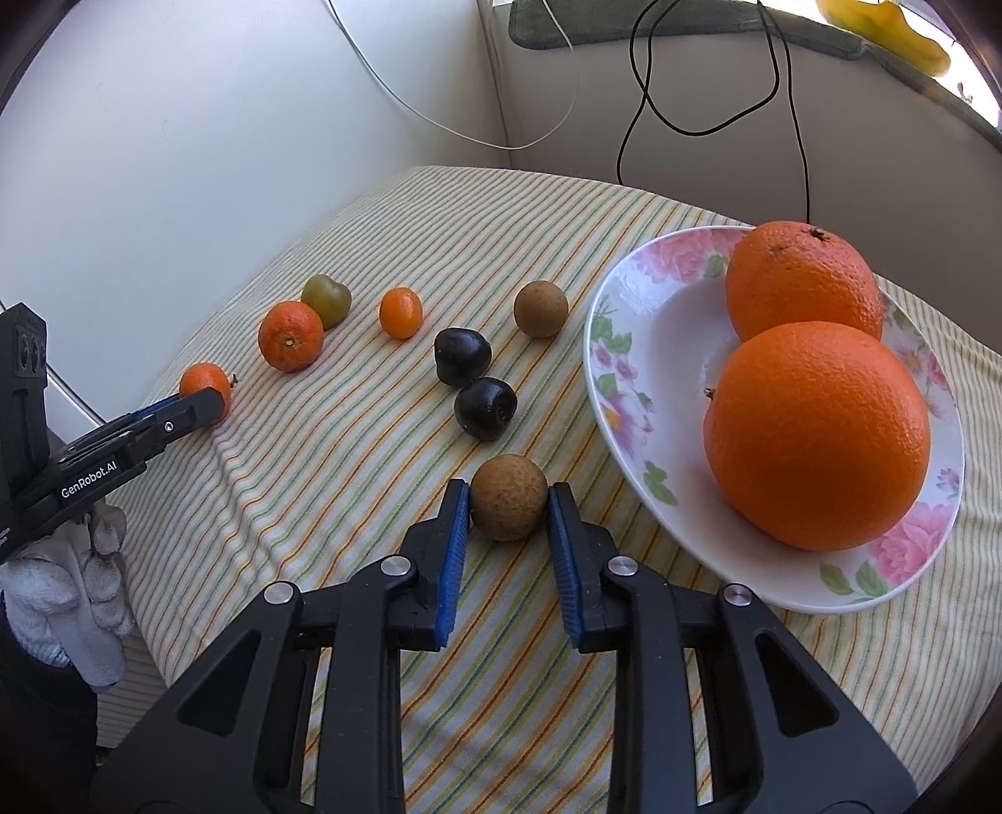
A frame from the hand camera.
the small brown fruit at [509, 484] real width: 0.9 inches
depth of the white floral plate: 5.6 inches
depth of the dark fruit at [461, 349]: 6.2 inches
